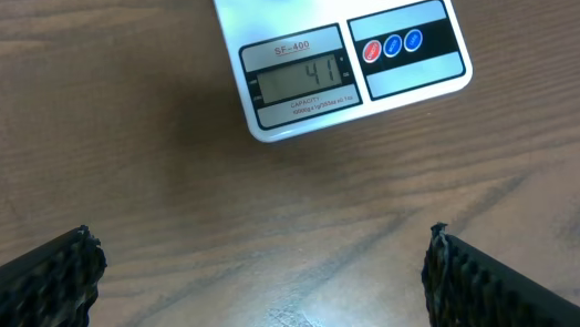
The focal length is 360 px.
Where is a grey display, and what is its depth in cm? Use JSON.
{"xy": [291, 81], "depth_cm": 22.6}
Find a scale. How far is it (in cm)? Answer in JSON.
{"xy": [345, 43], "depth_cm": 23.0}
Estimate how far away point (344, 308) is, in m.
0.213
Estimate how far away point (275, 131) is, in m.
0.222
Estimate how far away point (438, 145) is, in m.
0.235
